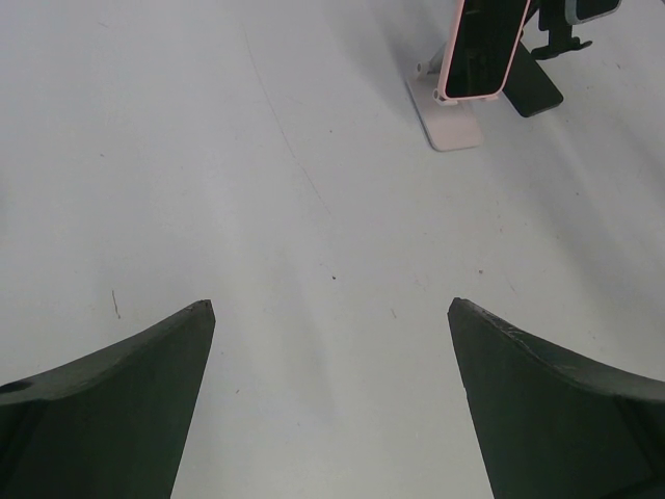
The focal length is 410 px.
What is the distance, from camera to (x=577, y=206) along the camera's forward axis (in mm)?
463

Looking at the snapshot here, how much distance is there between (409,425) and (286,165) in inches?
10.56

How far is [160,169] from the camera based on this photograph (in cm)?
38.2

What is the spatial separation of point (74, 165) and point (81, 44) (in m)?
0.144

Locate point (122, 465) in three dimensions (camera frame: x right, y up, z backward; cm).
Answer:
(-4.6, -4.6, -8.7)

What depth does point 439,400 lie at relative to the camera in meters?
0.356

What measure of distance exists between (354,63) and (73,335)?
0.400m

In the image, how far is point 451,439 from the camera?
346mm

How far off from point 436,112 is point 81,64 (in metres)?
0.378

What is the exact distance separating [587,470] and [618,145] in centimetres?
57.2

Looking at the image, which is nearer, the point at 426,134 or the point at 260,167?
the point at 260,167

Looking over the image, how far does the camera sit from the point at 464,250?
0.414m

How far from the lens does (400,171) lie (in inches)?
17.07

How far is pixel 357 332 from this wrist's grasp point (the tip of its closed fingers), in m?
0.221

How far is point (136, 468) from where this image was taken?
9.3 centimetres

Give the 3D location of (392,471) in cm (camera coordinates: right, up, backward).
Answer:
(4.6, -17.8, -32.8)

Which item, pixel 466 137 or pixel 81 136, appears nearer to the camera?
pixel 81 136

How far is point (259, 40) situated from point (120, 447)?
471 mm

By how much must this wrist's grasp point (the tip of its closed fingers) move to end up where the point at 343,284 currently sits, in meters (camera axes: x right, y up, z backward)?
(0.009, -0.011, -0.227)

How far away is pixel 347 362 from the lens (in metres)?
0.352

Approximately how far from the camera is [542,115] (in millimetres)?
505

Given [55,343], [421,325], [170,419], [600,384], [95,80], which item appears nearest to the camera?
[600,384]

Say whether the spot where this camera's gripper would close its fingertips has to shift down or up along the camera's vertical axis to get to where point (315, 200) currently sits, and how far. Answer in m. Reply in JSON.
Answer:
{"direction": "up", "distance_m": 0.070}

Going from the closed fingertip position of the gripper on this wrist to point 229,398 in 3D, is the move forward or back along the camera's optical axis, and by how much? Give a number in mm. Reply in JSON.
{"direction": "forward", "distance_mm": 175}

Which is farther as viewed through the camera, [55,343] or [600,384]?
[55,343]

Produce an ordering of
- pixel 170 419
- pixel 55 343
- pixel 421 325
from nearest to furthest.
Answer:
pixel 170 419 → pixel 55 343 → pixel 421 325

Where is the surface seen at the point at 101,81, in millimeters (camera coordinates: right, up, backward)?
(-235, 171, -403)
